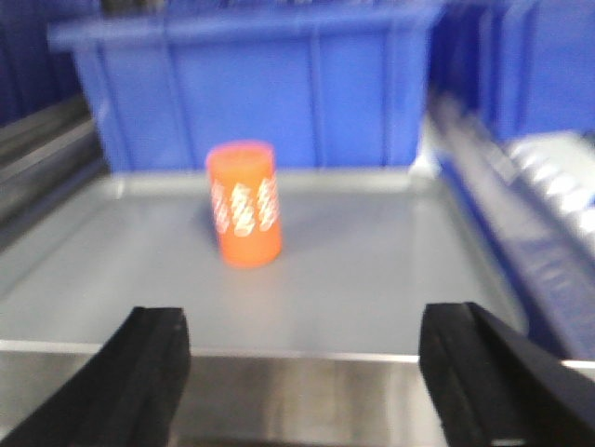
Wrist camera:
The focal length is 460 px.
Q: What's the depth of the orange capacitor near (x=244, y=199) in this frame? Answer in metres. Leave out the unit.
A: 0.329
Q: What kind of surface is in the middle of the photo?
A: It is a smooth, plain grey surface with a raised rim, like a shallow tray.
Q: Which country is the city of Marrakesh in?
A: Morocco
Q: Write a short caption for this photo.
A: Orange cylinder between two dark gripper fingers
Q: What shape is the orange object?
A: It is an upright cylinder.
